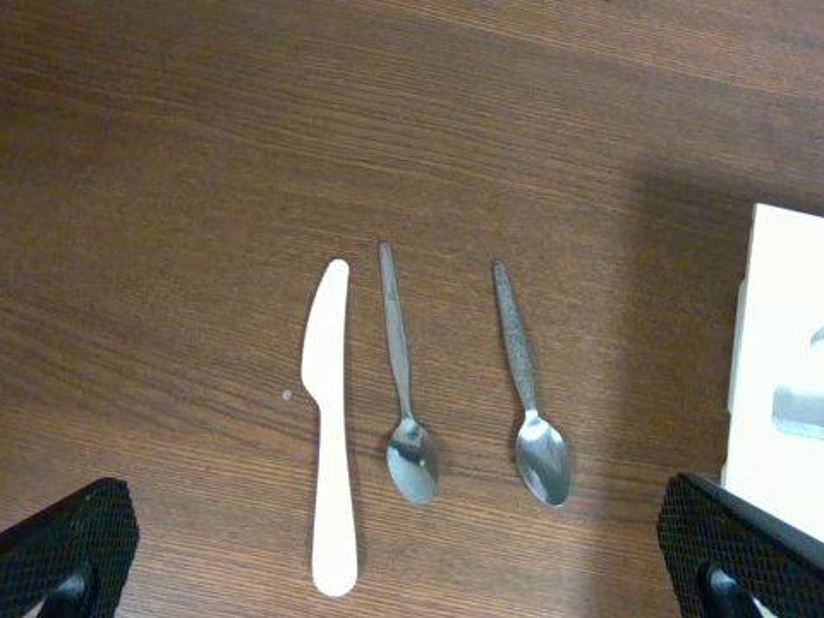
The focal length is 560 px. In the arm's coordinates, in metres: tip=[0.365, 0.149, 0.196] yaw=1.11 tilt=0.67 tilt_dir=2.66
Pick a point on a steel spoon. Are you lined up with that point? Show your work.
Steel spoon: at (543, 455)
Going straight down, the gripper lands at: (391, 455)
Gap right in the image ≈ 0.081 m
Gap up in the image ≈ 0.001 m
Image right, in the arm's axes = (cos(yaw), sin(yaw)) = (cos(1.11), sin(1.11)) = (0.445, 0.896)
Image up, in the arm's axes = (-sin(yaw), cos(yaw)) = (-0.896, 0.445)
Move = gap right * image right + gap up * image up = 0.081 * (0.445, 0.896) + 0.001 * (-0.896, 0.445) = (0.035, 0.073) m
Goal = tip + move = (0.365, 0.149) + (0.035, 0.073) = (0.400, 0.222) m
Length of the move = sqrt(0.035^2 + 0.073^2) = 0.081 m
Lined up (within 0.02 m)? 0.081 >= 0.02, so no
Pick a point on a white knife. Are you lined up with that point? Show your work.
White knife: at (321, 354)
Going straight down, the gripper lands at: (391, 455)
Gap right in the image ≈ -0.039 m
Gap up in the image ≈ 0.053 m
Image right, in the arm's axes = (cos(yaw), sin(yaw)) = (cos(1.11), sin(1.11)) = (0.445, 0.896)
Image up, in the arm's axes = (-sin(yaw), cos(yaw)) = (-0.896, 0.445)
Move = gap right * image right + gap up * image up = -0.039 * (0.445, 0.896) + 0.053 * (-0.896, 0.445) = (-0.065, -0.011) m
Goal = tip + move = (0.365, 0.149) + (-0.065, -0.011) = (0.300, 0.138) m
Length of the move = sqrt((-0.065)^2 + (-0.011)^2) = 0.066 m
Lined up (within 0.02 m)? 0.066 >= 0.02, so no
